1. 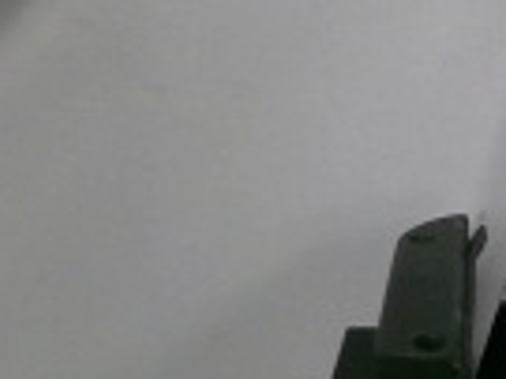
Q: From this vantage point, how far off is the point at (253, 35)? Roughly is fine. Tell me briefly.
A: I'd say 13 centimetres.
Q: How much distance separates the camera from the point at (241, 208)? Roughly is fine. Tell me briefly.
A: Its depth is about 12 centimetres.
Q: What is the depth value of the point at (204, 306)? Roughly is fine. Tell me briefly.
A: Roughly 12 centimetres from the viewpoint.
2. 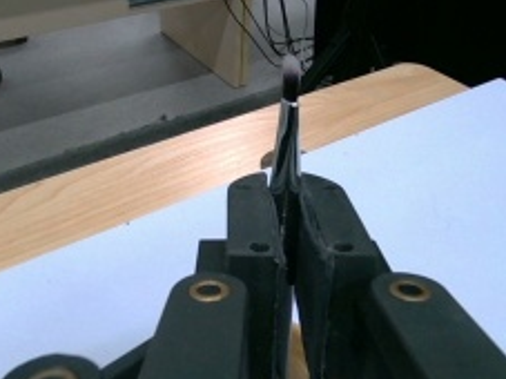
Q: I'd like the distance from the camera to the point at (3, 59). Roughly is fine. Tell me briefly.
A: About 180 centimetres.
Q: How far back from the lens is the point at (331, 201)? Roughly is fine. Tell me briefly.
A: 10 centimetres from the camera.
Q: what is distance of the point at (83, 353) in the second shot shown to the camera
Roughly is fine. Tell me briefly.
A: It's roughly 24 centimetres from the lens.
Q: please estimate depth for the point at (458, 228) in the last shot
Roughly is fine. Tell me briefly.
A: Maybe 32 centimetres.
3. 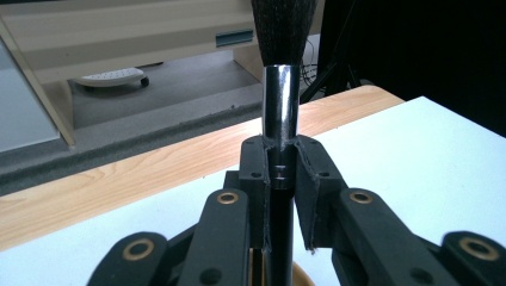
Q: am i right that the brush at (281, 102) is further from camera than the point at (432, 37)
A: no
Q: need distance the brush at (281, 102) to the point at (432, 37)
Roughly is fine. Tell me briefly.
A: About 131 centimetres.
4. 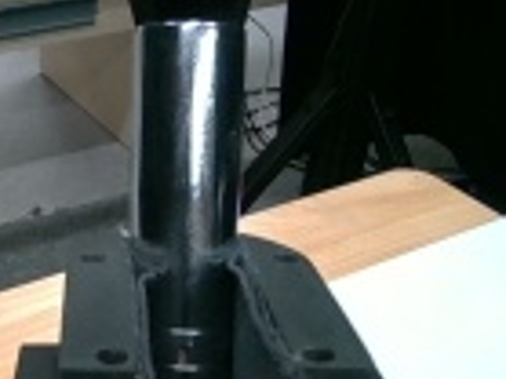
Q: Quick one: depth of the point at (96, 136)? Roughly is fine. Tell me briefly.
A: That's 186 centimetres.
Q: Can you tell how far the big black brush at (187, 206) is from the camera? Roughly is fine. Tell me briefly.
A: Close to 8 centimetres.
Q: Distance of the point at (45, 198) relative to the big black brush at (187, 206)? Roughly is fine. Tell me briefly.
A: approx 157 centimetres
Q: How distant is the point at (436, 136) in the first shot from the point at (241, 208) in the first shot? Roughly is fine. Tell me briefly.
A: Approximately 3 centimetres.
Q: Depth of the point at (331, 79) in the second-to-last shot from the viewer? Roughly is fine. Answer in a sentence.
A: The camera is 140 centimetres from the point at (331, 79) in the second-to-last shot.
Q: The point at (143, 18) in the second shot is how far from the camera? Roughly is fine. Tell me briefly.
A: It's 215 centimetres away.
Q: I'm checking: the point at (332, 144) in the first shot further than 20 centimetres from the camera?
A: no
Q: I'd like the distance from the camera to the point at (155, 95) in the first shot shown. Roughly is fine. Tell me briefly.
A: Around 13 centimetres.
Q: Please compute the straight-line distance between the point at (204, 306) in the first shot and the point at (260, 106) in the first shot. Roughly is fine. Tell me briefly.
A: It's about 3 centimetres.
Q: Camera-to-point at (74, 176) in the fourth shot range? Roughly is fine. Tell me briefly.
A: Looks like 169 centimetres.
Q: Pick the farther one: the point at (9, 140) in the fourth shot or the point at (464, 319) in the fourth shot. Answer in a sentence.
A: The point at (9, 140) in the fourth shot is the more distant one.
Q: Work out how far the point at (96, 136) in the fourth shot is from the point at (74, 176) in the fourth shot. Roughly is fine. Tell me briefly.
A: Straight line: 20 centimetres.
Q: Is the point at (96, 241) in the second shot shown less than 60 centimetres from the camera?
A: yes
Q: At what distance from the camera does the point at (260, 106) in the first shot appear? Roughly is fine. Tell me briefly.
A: Roughly 12 centimetres from the viewpoint.
